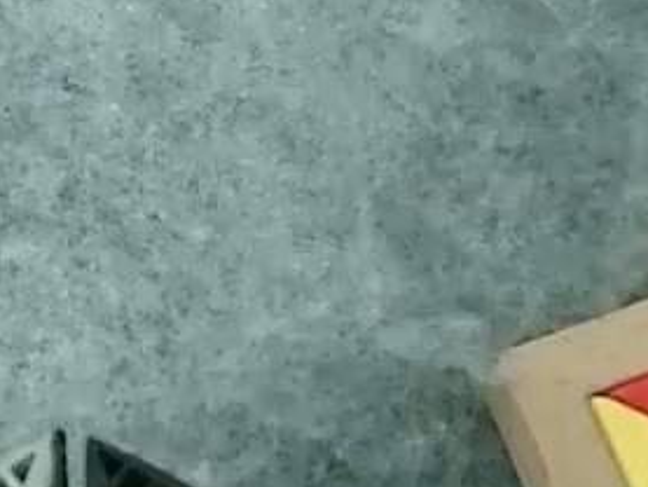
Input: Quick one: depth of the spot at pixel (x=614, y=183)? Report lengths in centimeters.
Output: From the viewpoint of this photo, the spot at pixel (x=614, y=183) is 14.8 centimeters away.
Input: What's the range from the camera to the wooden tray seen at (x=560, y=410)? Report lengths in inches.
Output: From the viewpoint of this photo, the wooden tray seen at (x=560, y=410) is 5.3 inches away.
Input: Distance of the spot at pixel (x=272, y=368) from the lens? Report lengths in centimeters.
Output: Seen from the camera, the spot at pixel (x=272, y=368) lies at a depth of 13.6 centimeters.
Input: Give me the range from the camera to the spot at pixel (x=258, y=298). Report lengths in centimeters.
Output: The depth of the spot at pixel (x=258, y=298) is 13.7 centimeters.
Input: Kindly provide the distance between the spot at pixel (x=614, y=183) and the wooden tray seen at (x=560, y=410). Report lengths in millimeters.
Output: The wooden tray seen at (x=560, y=410) lies at a distance from the spot at pixel (x=614, y=183) of about 32 millimeters.
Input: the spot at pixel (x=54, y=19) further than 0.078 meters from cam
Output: yes
